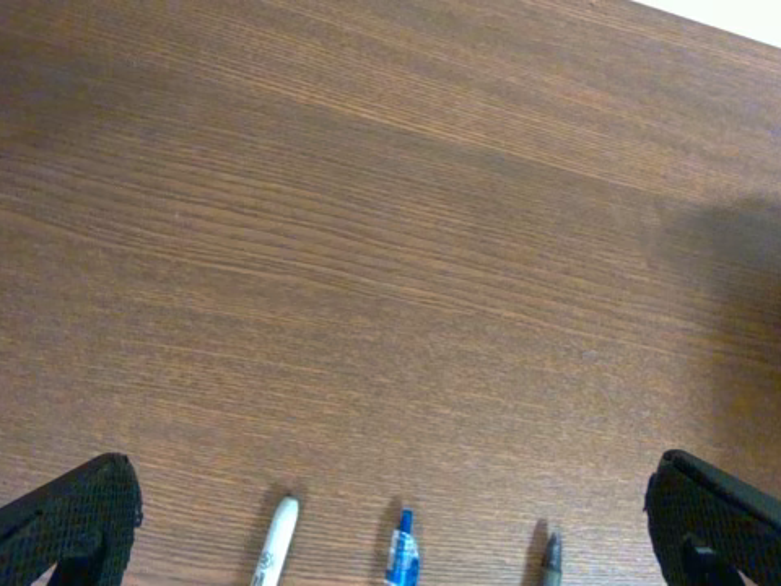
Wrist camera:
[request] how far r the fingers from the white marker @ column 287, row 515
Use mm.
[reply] 177 millimeters in a straight line.
